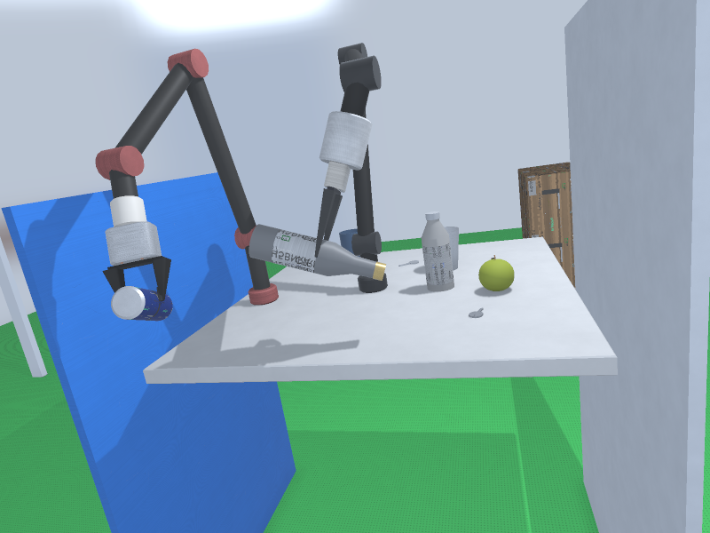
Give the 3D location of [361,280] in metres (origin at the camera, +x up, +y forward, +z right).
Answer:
(-0.032, 1.076, 0.015)

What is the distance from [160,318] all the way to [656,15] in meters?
0.883

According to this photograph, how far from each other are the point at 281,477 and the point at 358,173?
119.1cm

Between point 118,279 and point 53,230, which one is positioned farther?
point 53,230

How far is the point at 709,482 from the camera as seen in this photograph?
4.744 feet

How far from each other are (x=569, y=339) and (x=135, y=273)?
915 mm

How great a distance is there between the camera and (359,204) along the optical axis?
3.485 ft

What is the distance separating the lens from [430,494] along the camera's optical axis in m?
1.580

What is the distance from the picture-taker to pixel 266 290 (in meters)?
1.112

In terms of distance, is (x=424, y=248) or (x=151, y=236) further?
(x=424, y=248)

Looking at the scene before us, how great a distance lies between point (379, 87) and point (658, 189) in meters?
0.446

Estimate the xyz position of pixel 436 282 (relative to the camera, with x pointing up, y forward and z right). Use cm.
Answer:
(-3.5, 100.7, 17.5)

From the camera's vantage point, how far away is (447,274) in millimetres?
1003

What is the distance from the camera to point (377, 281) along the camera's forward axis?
106.8 centimetres

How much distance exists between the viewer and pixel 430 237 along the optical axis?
98.5 cm

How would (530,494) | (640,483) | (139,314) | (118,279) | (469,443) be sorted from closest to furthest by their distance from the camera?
(139,314)
(118,279)
(640,483)
(530,494)
(469,443)

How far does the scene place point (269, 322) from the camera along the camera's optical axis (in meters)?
0.986
